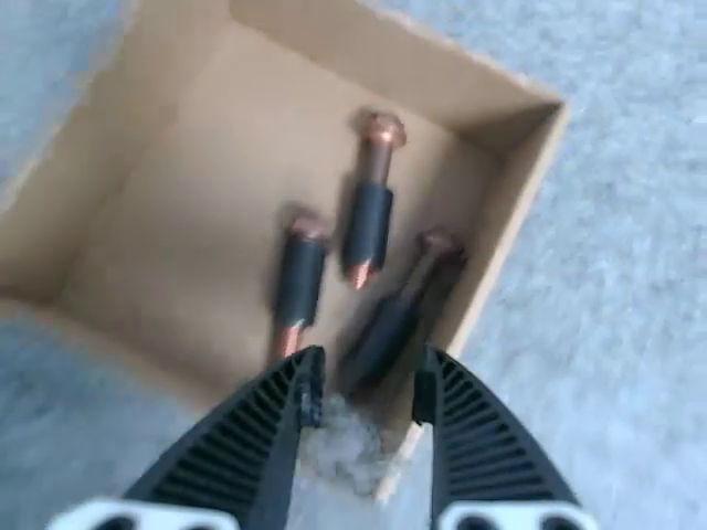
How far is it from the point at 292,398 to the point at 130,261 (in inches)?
5.14

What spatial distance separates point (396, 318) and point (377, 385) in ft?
0.09

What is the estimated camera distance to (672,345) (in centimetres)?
21.7

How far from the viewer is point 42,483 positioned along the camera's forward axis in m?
0.19

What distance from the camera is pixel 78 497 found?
0.621 ft

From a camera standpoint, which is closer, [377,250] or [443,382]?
[443,382]

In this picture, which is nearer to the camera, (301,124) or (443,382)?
(443,382)

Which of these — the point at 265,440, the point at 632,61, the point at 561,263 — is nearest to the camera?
the point at 265,440

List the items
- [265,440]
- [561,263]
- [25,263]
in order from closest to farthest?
[265,440] → [25,263] → [561,263]

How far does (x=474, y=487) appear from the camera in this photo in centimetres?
8.2

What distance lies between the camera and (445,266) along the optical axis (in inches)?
8.04

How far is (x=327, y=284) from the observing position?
0.685ft

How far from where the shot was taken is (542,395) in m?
0.21

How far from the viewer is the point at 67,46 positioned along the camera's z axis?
0.735 feet

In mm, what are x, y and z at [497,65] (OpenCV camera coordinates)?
(47, -72, 180)

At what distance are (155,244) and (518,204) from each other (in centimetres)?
14.5

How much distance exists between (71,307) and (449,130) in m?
0.18

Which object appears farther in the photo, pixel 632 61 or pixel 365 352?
pixel 632 61

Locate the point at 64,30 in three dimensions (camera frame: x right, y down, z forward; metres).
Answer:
(-0.137, -0.107, 0.226)

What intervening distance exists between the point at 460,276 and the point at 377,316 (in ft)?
0.12

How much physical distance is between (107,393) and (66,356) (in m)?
0.02

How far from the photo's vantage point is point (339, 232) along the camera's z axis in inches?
8.40

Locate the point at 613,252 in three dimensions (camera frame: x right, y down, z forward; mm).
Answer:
(111, -6, 223)
